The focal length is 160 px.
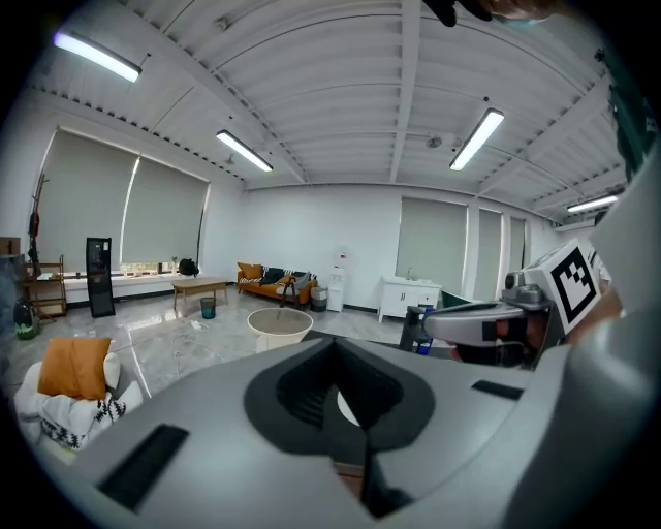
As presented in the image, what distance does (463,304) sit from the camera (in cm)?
202.4

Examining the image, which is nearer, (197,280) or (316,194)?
(197,280)

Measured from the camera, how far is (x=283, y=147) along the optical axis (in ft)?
7.233

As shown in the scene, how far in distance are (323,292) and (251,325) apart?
1675mm

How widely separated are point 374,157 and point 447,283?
2.831 meters

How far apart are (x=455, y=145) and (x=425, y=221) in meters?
1.587

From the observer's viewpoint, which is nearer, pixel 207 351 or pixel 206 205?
pixel 207 351

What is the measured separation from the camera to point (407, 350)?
49.3 centimetres

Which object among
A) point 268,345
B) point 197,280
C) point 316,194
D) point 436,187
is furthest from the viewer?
point 316,194

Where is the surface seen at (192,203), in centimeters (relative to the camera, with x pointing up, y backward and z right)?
(126.9, -249.7, -291.5)

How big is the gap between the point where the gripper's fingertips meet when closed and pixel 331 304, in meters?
2.903

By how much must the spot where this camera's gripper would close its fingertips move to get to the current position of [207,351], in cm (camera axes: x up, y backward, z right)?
(-81.9, -106.2, -124.0)

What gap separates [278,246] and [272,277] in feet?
2.453

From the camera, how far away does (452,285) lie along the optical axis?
9.114ft

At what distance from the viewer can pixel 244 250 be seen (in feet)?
12.128

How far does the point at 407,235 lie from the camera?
9.689 ft

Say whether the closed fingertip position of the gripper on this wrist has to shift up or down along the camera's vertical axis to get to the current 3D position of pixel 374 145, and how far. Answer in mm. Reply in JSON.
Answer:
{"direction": "up", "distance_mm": 1841}

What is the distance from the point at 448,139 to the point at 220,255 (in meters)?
4.787

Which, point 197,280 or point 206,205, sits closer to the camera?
point 197,280

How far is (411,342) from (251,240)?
400.4cm

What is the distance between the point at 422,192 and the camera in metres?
2.777

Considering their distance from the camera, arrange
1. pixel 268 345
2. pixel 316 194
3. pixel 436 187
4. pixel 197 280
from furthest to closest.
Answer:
1. pixel 316 194
2. pixel 436 187
3. pixel 197 280
4. pixel 268 345

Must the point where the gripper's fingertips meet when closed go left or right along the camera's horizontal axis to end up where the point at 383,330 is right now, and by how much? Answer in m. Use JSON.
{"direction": "right", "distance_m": 0.795}

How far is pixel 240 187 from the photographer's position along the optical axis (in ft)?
11.427

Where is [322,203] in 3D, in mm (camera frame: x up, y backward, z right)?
(1308, -3232, -201)

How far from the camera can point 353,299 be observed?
3.101m

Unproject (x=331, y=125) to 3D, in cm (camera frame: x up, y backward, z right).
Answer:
(185.0, -168.6, -1.4)
